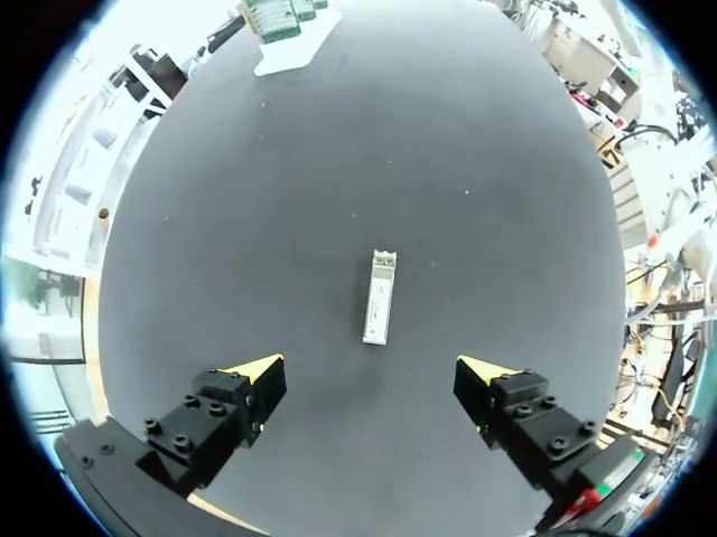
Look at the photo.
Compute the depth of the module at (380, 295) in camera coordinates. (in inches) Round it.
5
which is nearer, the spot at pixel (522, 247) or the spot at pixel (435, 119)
spot at pixel (522, 247)
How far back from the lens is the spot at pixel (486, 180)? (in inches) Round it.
6
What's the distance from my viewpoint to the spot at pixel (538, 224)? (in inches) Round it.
6
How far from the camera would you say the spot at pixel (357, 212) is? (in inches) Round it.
6
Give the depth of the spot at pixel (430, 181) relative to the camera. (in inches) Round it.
6
